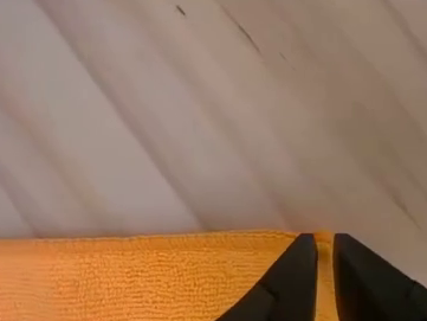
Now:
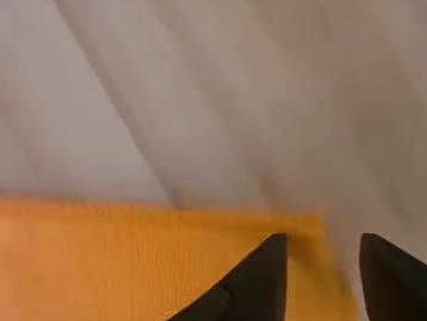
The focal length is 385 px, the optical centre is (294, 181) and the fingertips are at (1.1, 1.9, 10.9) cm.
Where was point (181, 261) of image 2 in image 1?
[215, 279]
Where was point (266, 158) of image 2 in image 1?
[283, 183]
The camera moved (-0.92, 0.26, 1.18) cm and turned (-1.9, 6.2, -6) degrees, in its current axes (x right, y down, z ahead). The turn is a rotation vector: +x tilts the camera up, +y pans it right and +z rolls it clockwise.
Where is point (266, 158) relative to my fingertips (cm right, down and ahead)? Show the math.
Same point in image 1: (283, 183)
Lens distortion: small
With the camera's turn undone = (283, 183) rotated by (1.9, -6.2, 6) degrees = (242, 167)
Parallax in x = 242 − 266 = -24 px
Pixels from centre = 242 − 294 = -52 px
Depth = (focal length × move right − pixels from centre × move ahead) ÷ parallax = (385 × (-0.92) − (-52) × 1.18) ÷ (-24) = (-354.2 − (-61.36)) ÷ (-24) = -292.84 ÷ (-24) = 12.2 cm
Right of the camera = (x − centre x) × depth ÷ focal length = (266 − 294) × 12.2 ÷ 385 = -0.9 cm
Down from the camera = (y − centre y) × depth ÷ focal length = (158 − 181) × 12.2 ÷ 385 = -0.7 cm
Offset = (right, down, depth) − fingertips = (-0.9, -0.7, 12.2) − (1.1, 1.9, 10.9) = (-2.0, -2.6, 1.3) cm
If I closed now, would that point be between the fingertips? no
